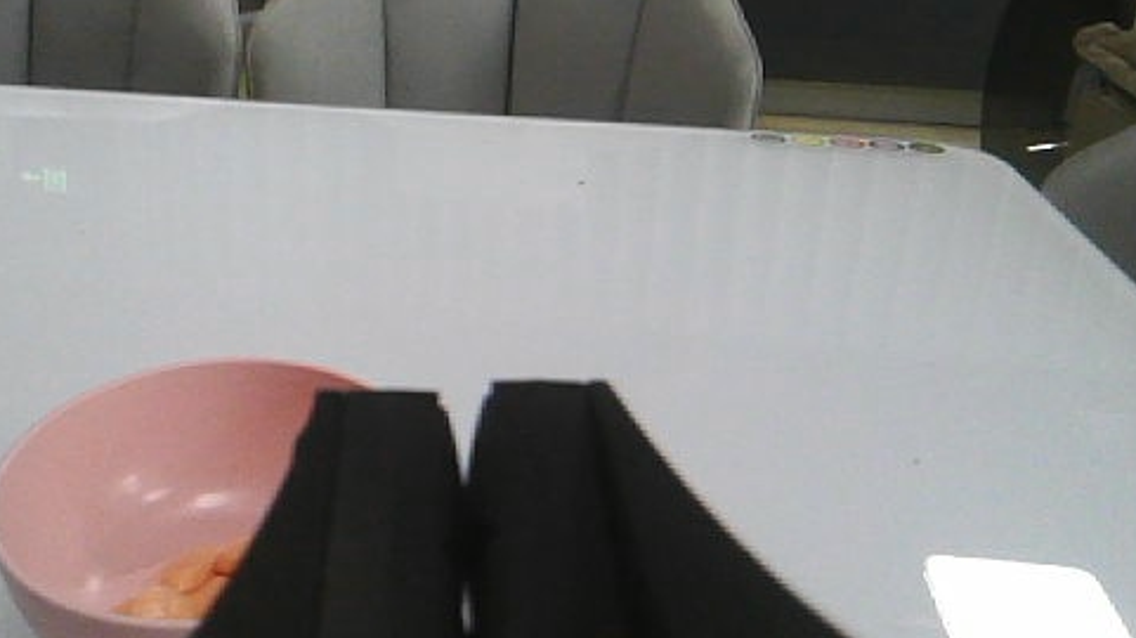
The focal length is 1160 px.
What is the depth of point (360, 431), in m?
0.11
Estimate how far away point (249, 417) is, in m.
0.41
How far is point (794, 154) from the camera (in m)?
0.82
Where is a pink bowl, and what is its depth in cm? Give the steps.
Pixel: (164, 461)
Opposite edges: (51, 413), (232, 538)
Apparent size = sqrt((232 - 51)^2 + (538 - 413)^2) = 220 px
True size ≈ 7.6 cm
Depth = focal length * true size / apparent size = 1160 * 7.6 / 220 = 40.1 cm
